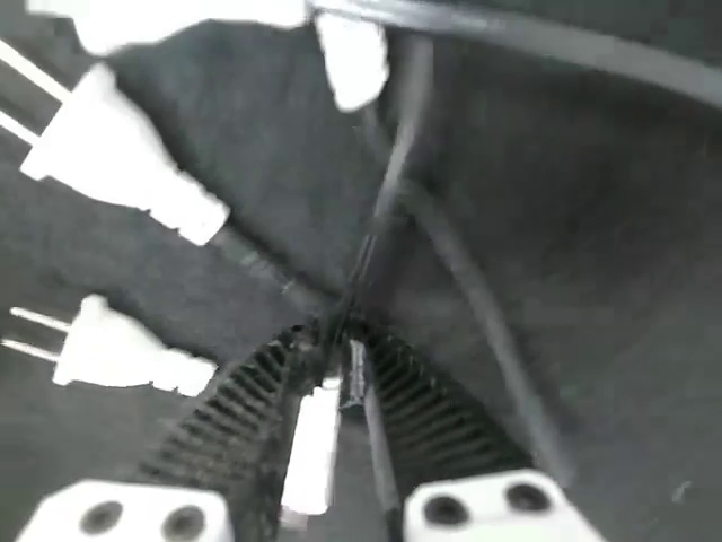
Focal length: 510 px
Next, the distance between the point at [482, 181] and the point at [18, 324]. Use inches. 5.1 inches
What distance is the point at [18, 324] from the camera at in inches? 5.6 inches
How much distance separates the camera from the point at [468, 59] in inches? 3.9 inches
Tell me which of the point at [185, 296] and the point at [121, 183] is more distant from the lens. the point at [185, 296]
Range to the point at [218, 33] in inches? 3.9 inches
